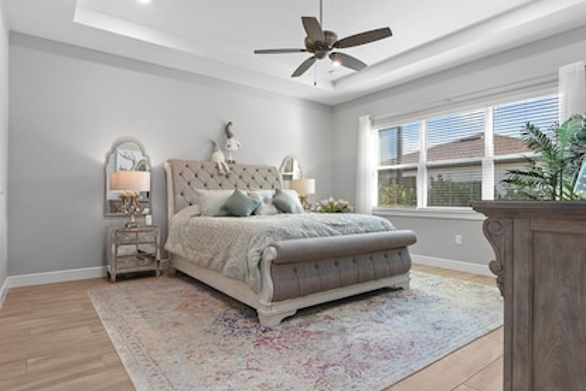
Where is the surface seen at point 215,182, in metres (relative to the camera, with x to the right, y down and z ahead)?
(-1.13, -0.18, 4.64)

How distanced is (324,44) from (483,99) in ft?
8.58

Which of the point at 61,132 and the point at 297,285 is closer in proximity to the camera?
the point at 297,285

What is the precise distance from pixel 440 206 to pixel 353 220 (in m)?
2.45

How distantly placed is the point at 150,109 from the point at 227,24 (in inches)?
57.4

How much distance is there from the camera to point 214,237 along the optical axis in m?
3.09

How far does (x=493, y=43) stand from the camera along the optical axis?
423 cm

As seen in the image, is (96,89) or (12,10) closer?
(12,10)

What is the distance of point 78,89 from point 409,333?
422 centimetres

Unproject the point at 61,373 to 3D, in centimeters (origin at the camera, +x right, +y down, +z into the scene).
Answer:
(-127, 97, 166)

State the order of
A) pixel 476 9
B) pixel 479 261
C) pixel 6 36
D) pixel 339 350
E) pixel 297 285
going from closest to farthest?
pixel 339 350, pixel 297 285, pixel 6 36, pixel 476 9, pixel 479 261

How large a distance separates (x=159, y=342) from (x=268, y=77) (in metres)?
4.02

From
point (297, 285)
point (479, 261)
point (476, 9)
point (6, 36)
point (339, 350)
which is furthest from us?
point (479, 261)

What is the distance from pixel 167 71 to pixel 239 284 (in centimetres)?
321

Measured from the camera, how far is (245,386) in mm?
1645

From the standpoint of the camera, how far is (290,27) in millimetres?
3936

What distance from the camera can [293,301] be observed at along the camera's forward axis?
2.57 m

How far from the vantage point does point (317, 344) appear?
7.10ft

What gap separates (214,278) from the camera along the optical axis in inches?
124

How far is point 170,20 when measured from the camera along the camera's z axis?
11.9 ft

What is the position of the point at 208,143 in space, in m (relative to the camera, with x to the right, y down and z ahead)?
(-1.28, -0.75, 4.81)

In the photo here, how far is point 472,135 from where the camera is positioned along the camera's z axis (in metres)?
4.88
